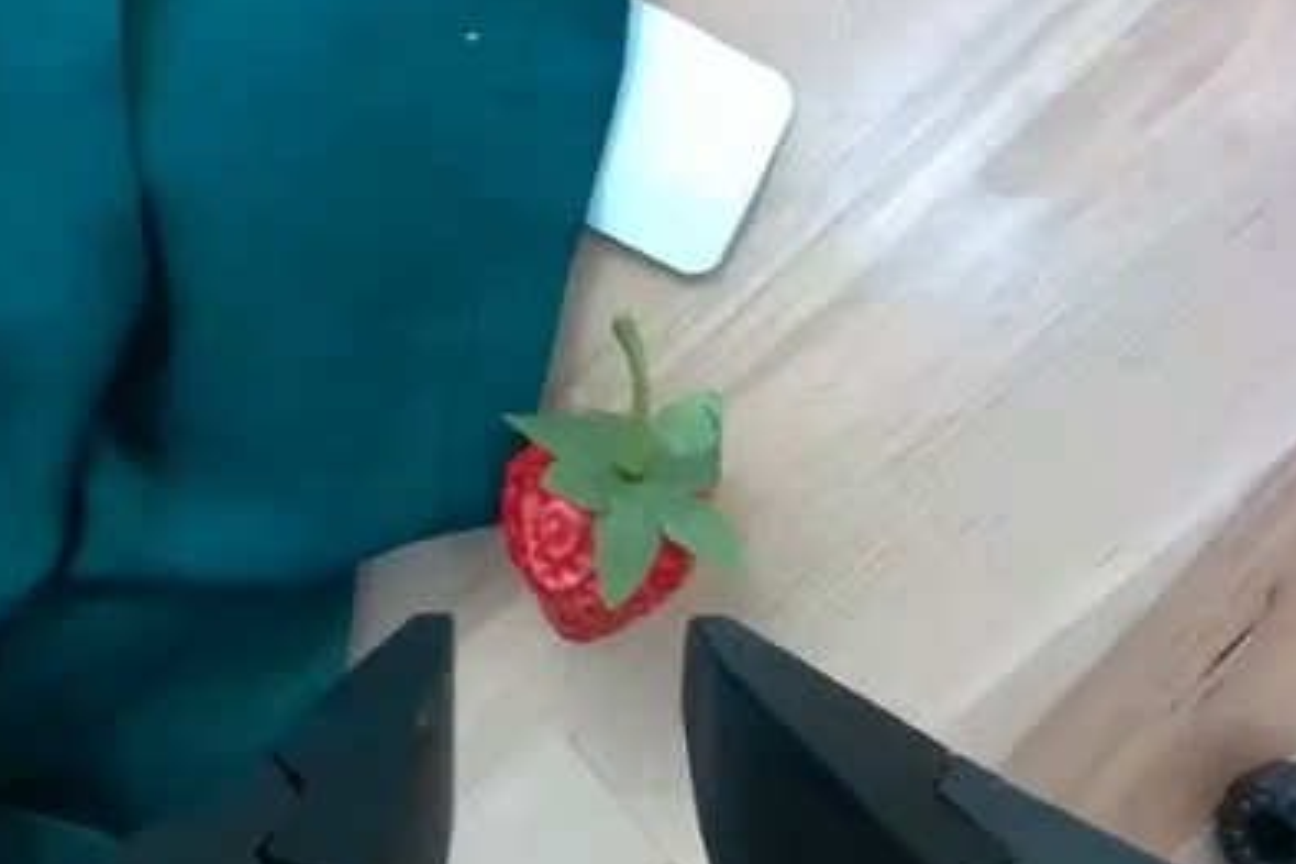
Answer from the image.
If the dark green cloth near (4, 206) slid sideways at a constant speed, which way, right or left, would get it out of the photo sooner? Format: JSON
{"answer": "left"}
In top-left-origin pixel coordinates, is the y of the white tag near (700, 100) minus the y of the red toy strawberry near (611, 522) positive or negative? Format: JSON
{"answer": "negative"}
